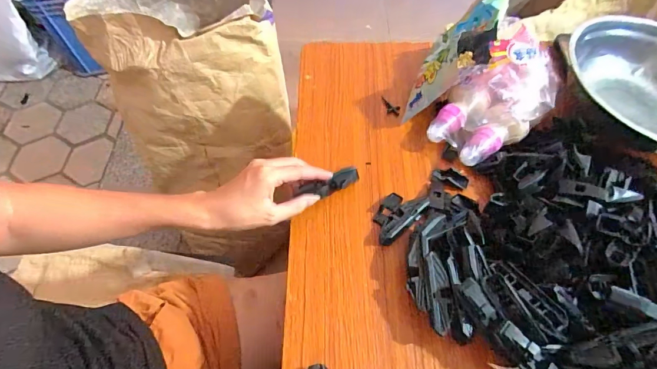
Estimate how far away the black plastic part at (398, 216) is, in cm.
39.8
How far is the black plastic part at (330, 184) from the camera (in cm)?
41.3
